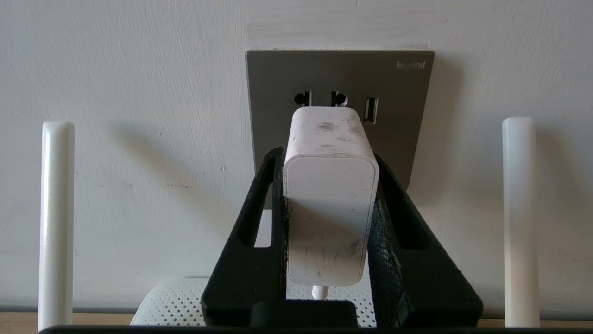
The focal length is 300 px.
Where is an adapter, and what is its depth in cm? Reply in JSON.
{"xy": [330, 195], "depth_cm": 9.2}
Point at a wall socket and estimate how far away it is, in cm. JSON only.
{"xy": [407, 88], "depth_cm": 13.9}
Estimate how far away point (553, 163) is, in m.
0.161
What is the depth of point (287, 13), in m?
0.133
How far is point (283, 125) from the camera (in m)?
0.148
